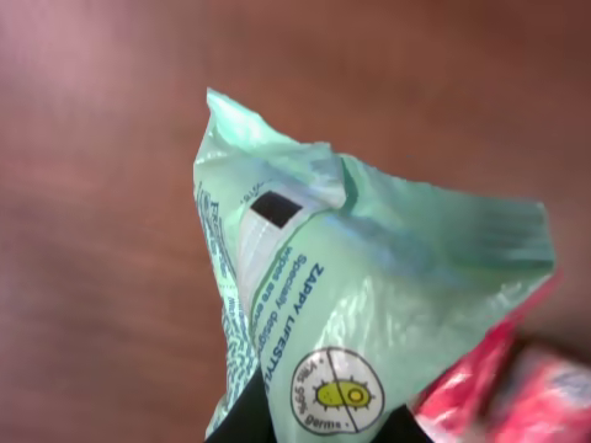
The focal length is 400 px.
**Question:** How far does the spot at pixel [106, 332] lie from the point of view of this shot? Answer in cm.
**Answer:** 25.2 cm or so.

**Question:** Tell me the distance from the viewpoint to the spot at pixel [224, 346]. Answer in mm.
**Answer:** Maybe 252 mm.

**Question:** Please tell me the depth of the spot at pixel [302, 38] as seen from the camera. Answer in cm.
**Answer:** I'd say 20.8 cm.

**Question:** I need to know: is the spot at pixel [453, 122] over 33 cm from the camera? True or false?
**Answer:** false

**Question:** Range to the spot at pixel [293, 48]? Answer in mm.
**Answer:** It's 209 mm away.

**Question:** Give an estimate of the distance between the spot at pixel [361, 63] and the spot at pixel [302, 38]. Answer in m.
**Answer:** I'd say 0.033 m.

